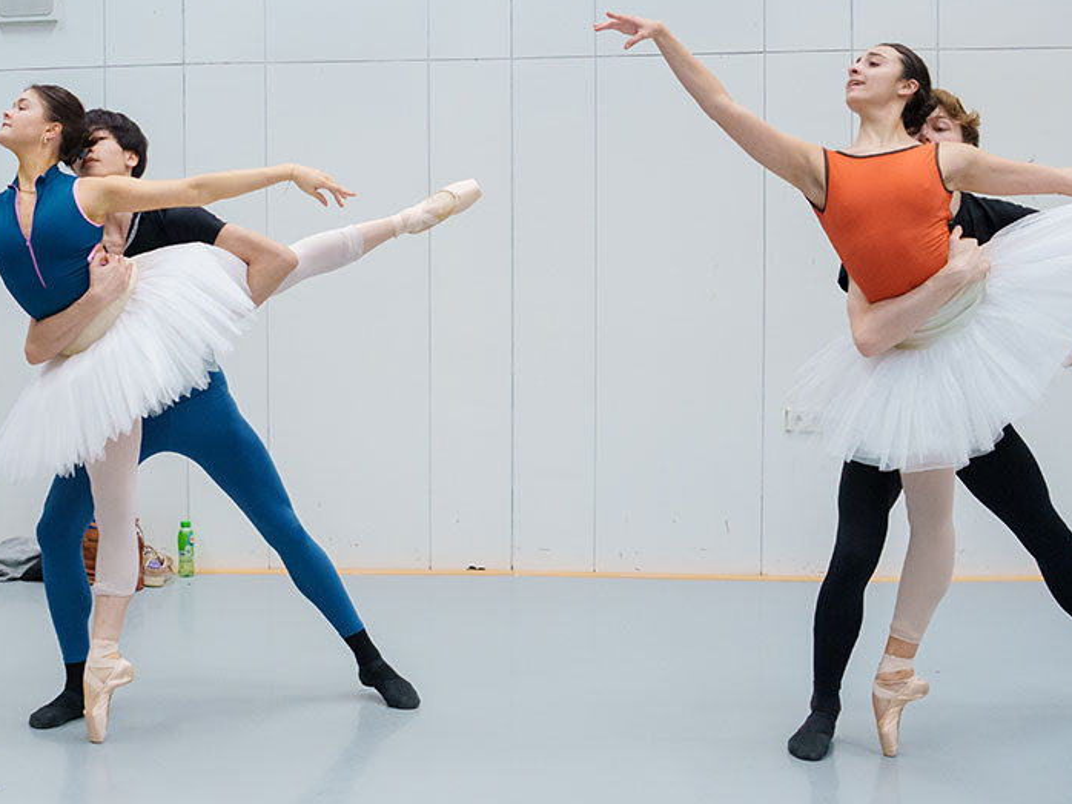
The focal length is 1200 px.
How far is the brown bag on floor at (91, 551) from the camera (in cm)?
444.5
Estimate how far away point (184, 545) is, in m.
4.660
